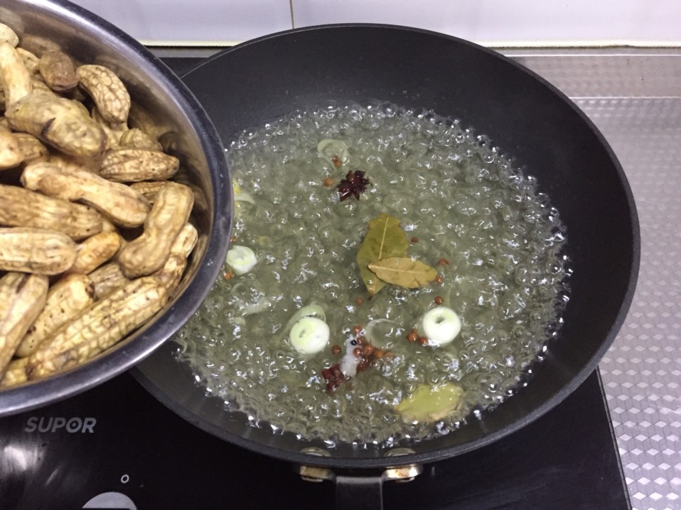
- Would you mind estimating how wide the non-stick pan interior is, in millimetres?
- Roughly 266mm
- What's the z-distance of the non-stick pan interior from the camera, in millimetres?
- Roughly 461mm
